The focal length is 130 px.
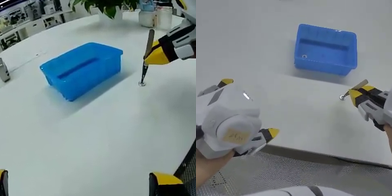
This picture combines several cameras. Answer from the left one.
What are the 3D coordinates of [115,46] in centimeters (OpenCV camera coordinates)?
(6.4, -18.0, 44.4)

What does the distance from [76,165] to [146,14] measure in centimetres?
76.3

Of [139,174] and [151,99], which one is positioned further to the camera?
[151,99]

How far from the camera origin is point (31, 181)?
15.0 cm

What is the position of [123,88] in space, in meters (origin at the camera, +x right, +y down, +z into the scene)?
(0.054, -0.019, 0.275)

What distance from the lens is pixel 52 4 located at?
7.880ft

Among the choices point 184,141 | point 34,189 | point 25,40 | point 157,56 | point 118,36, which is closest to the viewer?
point 34,189

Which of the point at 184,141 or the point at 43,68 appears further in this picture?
the point at 43,68

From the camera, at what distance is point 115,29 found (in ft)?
2.014

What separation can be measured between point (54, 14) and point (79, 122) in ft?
9.138

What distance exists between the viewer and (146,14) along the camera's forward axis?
591 mm

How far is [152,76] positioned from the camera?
29.9 centimetres

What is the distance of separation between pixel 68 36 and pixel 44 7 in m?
2.757

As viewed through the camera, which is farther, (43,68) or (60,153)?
(43,68)

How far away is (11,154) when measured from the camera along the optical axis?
18.4 centimetres

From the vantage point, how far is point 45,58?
1.499 feet

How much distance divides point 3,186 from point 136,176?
15.3 centimetres

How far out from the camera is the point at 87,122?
0.731 ft

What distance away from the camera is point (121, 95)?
26.1cm

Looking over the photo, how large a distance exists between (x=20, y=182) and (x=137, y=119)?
217 millimetres

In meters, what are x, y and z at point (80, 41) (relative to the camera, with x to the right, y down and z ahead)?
(-0.067, -0.240, 0.528)

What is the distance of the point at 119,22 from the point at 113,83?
605 millimetres

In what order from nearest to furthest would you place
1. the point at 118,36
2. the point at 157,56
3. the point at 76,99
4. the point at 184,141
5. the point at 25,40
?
the point at 184,141 < the point at 157,56 < the point at 76,99 < the point at 118,36 < the point at 25,40
